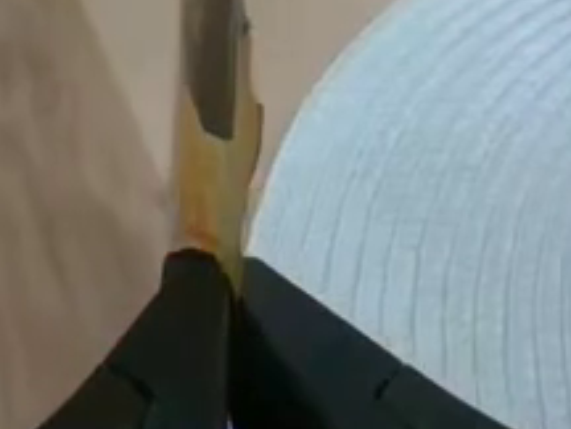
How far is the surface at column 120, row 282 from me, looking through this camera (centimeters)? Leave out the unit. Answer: 15.8
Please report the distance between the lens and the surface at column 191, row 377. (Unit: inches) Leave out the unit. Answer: 2.9
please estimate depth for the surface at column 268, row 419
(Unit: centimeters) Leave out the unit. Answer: 8.4
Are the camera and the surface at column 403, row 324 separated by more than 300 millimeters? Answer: No.
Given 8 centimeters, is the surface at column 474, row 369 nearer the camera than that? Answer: No.
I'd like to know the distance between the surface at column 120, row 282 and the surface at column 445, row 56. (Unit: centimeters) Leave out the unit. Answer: 10.0
